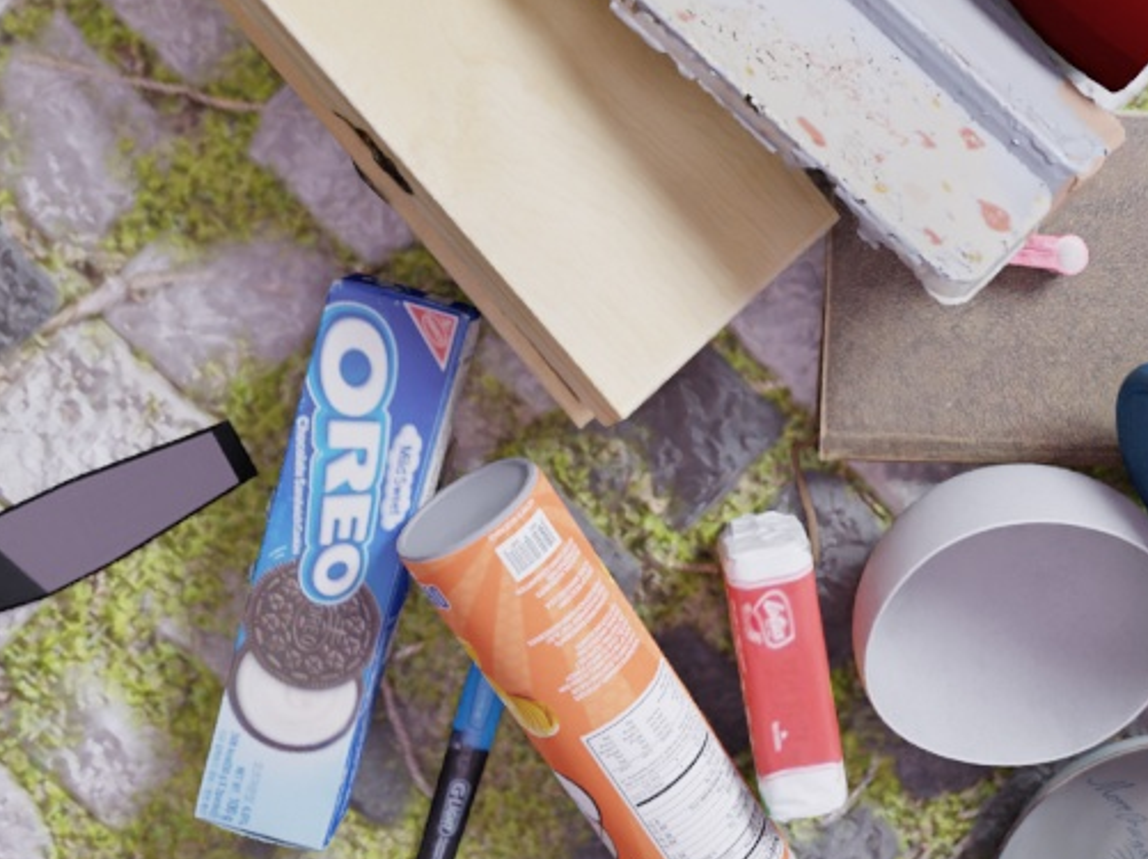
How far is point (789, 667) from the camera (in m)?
0.842
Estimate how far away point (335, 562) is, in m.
0.814
